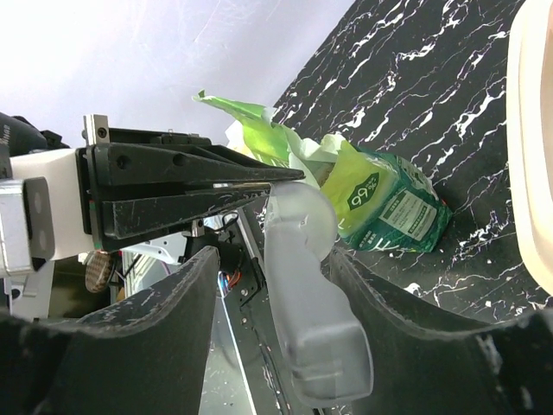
Operator: the depth at the spot at pixel (x=239, y=41)?
A. 121 centimetres
B. 71 centimetres
Robot: B. 71 centimetres
Operator: Work out which of the spot at pixel (x=284, y=189) and the spot at pixel (x=342, y=146) is closer to the camera.
A. the spot at pixel (x=342, y=146)
B. the spot at pixel (x=284, y=189)
Robot: B. the spot at pixel (x=284, y=189)
Operator: For the spot at pixel (x=1, y=185) and the spot at pixel (x=216, y=365), whose distance to the camera is larger?
A. the spot at pixel (x=216, y=365)
B. the spot at pixel (x=1, y=185)
Robot: A. the spot at pixel (x=216, y=365)
